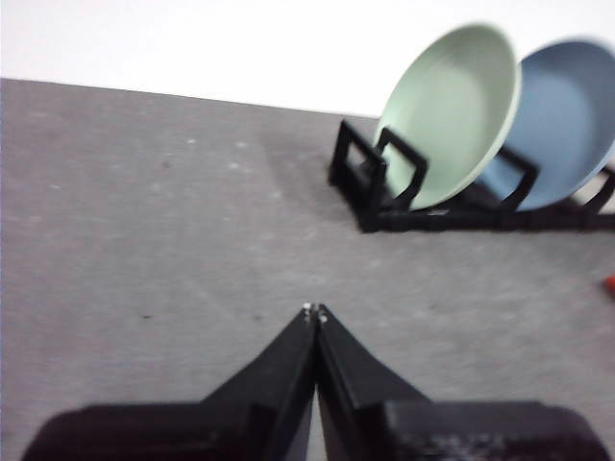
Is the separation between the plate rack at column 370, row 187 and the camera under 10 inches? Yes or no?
no
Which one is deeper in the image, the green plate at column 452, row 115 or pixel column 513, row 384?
The green plate at column 452, row 115 is farther.
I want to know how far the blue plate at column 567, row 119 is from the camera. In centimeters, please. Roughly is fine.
The depth is 49 centimeters.
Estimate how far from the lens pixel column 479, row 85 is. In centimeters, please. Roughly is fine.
Approximately 44 centimeters.
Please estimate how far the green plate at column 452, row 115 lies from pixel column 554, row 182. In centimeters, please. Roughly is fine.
About 13 centimeters.
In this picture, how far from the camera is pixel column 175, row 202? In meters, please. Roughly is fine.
It's 0.42 meters away.
